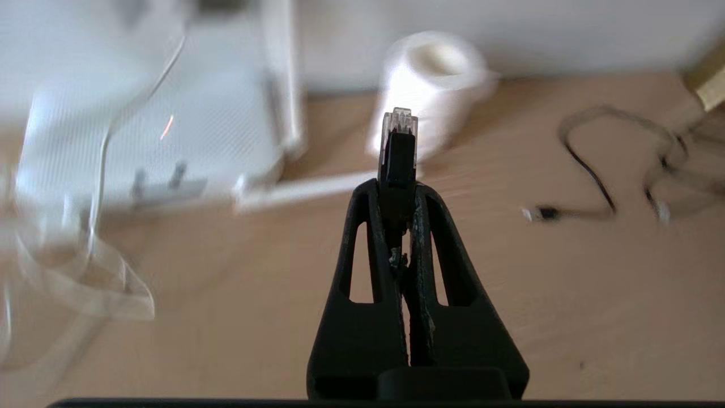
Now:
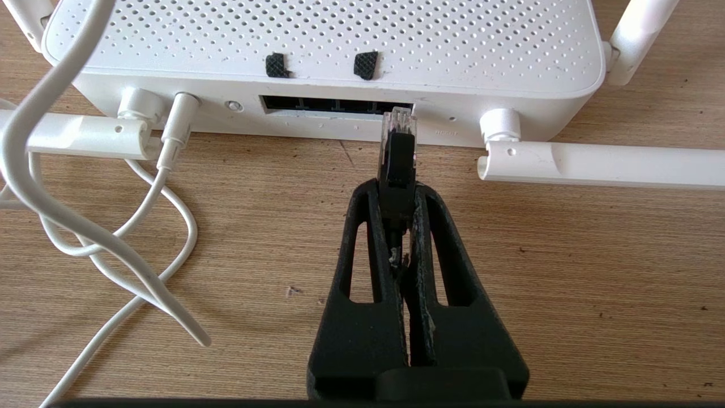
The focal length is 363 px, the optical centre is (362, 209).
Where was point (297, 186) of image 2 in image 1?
[191, 254]
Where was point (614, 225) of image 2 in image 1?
[333, 237]
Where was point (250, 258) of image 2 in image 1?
[175, 291]
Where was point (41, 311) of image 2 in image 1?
[76, 342]
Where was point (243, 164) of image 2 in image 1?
[162, 251]
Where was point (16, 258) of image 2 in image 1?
[53, 323]
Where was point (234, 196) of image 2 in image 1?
[161, 267]
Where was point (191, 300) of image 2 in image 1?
[150, 316]
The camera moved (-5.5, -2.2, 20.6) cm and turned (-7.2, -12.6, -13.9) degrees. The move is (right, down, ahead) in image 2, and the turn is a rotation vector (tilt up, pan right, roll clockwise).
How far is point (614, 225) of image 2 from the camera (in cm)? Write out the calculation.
Match in image 1: (333, 237)
Lens distortion: small
Corrected for the turn = (333, 237) rotated by (7.2, 12.6, 13.9) degrees = (412, 194)
Shift in x = 412 − 614 = -202 px
Pixels from centre = 412 − 362 = 50 px
Depth = (focal length × move right − pixels from centre × move ahead) / shift = (363 × (-5.5) − 50 × 20.6) / (-202) = (-1996.5 − 1030) / (-202) = -3026.5 / (-202) = 15.0 cm
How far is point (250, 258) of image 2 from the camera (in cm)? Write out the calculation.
Match in image 1: (175, 291)
Lens distortion: small
Corrected for the turn = (175, 291) rotated by (7.2, 12.6, 13.9) degrees = (261, 206)
Shift in y = 206 − 258 = -52 px
Pixels from centre = 206 − 209 = -3 px
Depth = (focal length × move down − pixels from centre × move ahead) / shift = (363 × (-2.2) − (-3) × 20.6) / (-52) = (-798.6 − (-61.8)) / (-52) = -736.8 / (-52) = 14.2 cm
